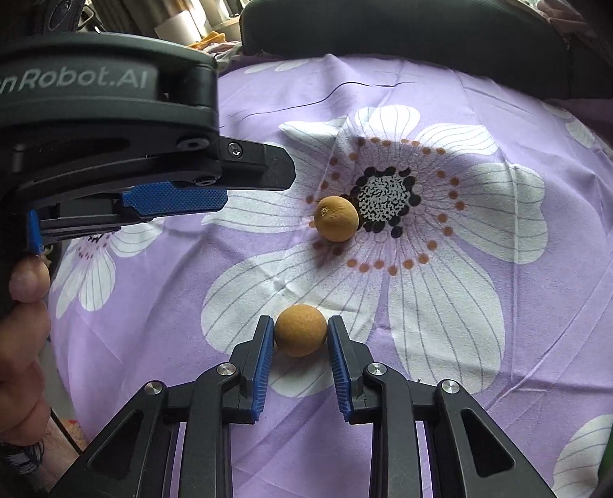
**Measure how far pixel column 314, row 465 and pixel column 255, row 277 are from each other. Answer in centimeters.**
10.9

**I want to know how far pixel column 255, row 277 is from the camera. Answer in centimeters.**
14.2

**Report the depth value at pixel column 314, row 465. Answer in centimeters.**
8.5

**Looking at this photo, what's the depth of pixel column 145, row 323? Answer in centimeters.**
14.1

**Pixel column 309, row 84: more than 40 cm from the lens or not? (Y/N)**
N

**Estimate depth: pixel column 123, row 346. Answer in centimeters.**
14.1

